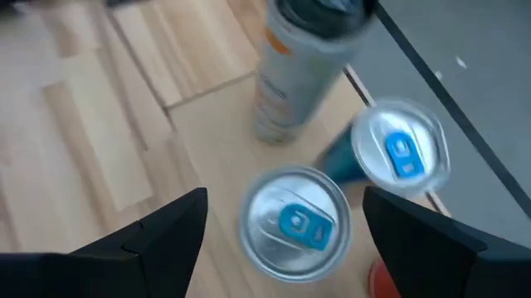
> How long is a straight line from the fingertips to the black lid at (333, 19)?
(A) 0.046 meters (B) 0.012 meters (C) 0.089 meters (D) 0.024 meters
(C)
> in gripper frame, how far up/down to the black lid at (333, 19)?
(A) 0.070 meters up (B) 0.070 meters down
(A)
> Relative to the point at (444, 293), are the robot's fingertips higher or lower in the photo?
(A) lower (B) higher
(B)
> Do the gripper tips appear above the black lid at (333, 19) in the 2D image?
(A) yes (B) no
(B)
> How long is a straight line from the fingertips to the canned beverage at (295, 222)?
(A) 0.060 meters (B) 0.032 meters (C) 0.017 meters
(C)
